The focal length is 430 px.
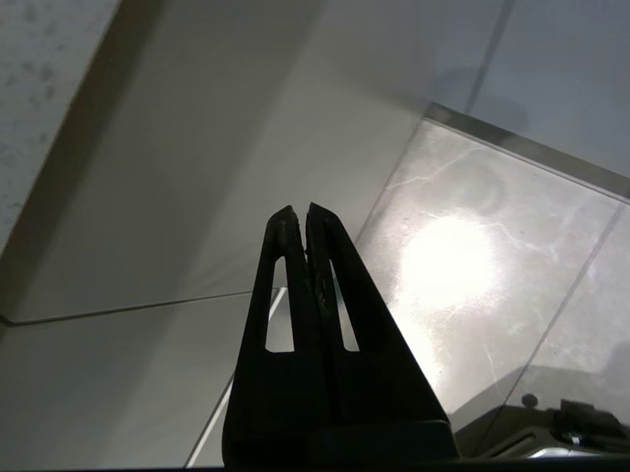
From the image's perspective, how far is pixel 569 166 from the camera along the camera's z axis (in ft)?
2.754

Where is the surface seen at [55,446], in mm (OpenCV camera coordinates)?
(-134, 109, 204)

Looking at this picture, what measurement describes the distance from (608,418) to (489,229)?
0.379m

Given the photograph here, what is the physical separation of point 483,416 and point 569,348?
20.1 cm

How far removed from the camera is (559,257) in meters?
0.833

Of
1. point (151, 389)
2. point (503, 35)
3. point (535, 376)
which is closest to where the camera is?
point (151, 389)

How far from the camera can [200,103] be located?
0.583 feet

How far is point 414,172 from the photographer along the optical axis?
90.3cm

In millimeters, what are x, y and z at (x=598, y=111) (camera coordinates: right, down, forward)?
(363, -161, 585)

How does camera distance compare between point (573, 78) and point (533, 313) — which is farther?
point (533, 313)

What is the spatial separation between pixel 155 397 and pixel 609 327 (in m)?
0.825

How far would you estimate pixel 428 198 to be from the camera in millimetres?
891

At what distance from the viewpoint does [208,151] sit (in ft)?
0.657

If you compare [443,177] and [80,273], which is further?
[443,177]

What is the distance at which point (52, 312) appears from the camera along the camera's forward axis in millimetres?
161

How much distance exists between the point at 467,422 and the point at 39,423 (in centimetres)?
82.1

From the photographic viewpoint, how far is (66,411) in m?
0.199

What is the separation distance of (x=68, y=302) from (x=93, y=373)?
59 millimetres

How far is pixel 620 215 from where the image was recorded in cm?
81.8

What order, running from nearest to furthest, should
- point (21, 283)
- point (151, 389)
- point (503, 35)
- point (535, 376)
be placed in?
point (21, 283) < point (151, 389) < point (503, 35) < point (535, 376)

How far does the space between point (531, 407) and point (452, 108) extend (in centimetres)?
56.5

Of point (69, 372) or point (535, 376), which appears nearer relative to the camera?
point (69, 372)

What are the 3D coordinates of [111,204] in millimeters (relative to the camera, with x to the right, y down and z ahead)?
(-80, -12, 160)
